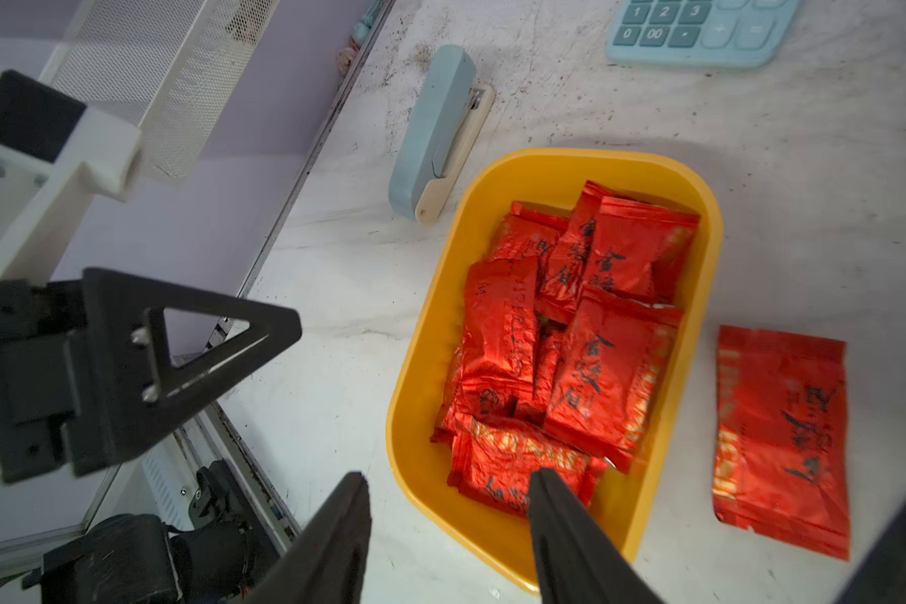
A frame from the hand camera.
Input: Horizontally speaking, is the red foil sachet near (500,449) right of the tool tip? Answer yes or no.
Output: yes
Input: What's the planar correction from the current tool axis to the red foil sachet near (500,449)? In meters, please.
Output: 0.035 to the right and 0.098 down
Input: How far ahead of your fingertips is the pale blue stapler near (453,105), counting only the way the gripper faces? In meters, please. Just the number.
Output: 0.290
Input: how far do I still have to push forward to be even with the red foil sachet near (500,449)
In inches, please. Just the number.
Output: 3.8
